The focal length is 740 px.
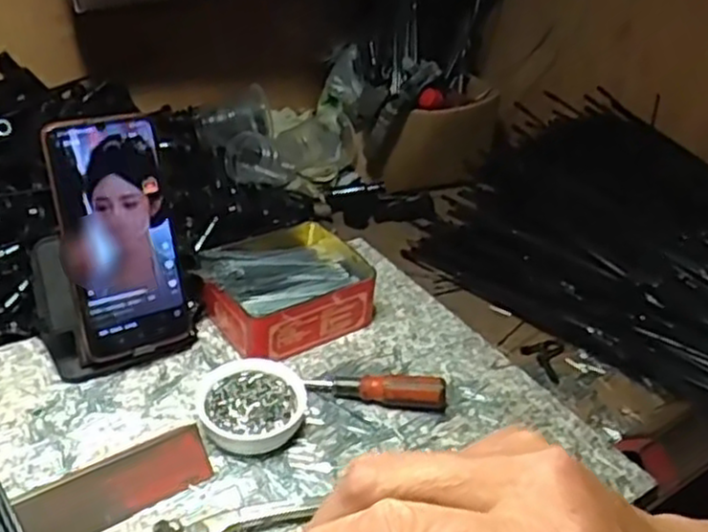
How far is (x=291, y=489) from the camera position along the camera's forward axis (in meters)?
0.473

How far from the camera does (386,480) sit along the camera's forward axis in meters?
0.187

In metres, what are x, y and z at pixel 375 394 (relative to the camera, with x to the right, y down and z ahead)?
(0.016, 0.093, 0.535)

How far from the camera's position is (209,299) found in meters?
0.595

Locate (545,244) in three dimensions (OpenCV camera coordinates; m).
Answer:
(0.183, -0.021, 0.705)

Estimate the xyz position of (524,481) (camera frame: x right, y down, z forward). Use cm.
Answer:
(4.2, 5.2, 17.9)

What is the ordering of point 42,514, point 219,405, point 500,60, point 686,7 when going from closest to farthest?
1. point 42,514
2. point 219,405
3. point 686,7
4. point 500,60

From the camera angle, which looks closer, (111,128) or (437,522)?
(437,522)

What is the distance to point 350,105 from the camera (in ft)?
2.641

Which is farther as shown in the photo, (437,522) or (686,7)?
(686,7)

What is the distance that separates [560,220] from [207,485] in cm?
41.6

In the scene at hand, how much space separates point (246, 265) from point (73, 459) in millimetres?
201

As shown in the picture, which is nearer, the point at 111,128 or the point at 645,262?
the point at 111,128

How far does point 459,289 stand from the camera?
734 mm

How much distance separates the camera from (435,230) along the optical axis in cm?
79.0

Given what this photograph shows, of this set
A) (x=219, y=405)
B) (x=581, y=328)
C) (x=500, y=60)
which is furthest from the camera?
(x=500, y=60)

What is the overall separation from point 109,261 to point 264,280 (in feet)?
0.419

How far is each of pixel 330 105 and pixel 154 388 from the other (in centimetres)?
43.5

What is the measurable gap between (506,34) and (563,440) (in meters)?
0.573

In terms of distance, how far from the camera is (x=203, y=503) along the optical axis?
1.505ft

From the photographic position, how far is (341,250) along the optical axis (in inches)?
25.41

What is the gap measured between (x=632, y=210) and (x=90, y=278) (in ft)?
1.521

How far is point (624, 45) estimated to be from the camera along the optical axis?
32.16 inches
